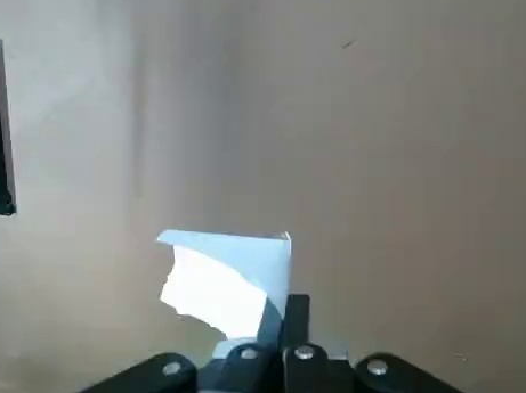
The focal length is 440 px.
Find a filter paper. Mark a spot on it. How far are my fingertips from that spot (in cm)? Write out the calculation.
Where the fingertips would meet: pixel (289, 314), depth ≈ 15.6 cm
Filter paper: pixel (224, 281), depth ≈ 16.0 cm
Ahead = object depth − fingertip depth = 16.0 − 15.6 = 0.4 cm
Right of the fingertips ≈ -2.4 cm
Down from the fingertips ≈ -1.0 cm
Total distance = √(ahead² + right² + down²) = √(0.4² + (-2.4)² + (-1.0)²) = 2.6 cm
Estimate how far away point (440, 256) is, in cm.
48.7
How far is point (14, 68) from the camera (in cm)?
44.2
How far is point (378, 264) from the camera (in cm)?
50.0
